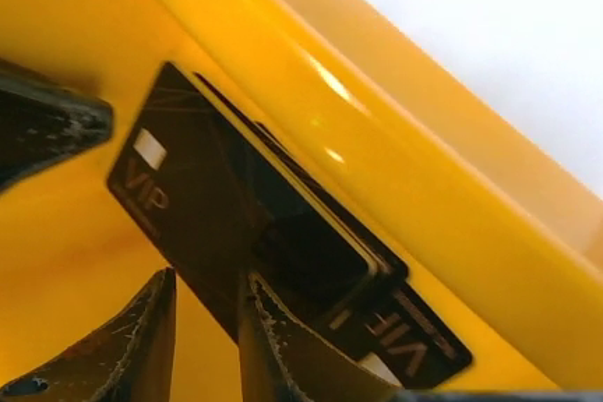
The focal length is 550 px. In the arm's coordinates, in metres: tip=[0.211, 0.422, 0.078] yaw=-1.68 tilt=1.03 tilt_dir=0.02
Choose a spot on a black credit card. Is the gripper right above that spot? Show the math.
Black credit card: pixel (225, 212)
Going straight down, the gripper lands at: (211, 282)
Gap right in the picture ≈ 0.005 m
Gap up in the picture ≈ 0.019 m
Picture right, in the arm's axes = (cos(yaw), sin(yaw)) = (cos(-1.68), sin(-1.68)) = (-0.109, -0.994)
Picture up, in the arm's axes = (-sin(yaw), cos(yaw)) = (0.994, -0.109)
Move = gap right × picture right + gap up × picture up = 0.005 × (-0.109, -0.994) + 0.019 × (0.994, -0.109) = (0.018, -0.007) m
New position = tip + move = (0.211, 0.422) + (0.018, -0.007) = (0.229, 0.415) m
Distance to move = √(0.018² + (-0.007)²) = 0.019 m
Lined up (within 0.02 m)? 0.019 < 0.02, so yes
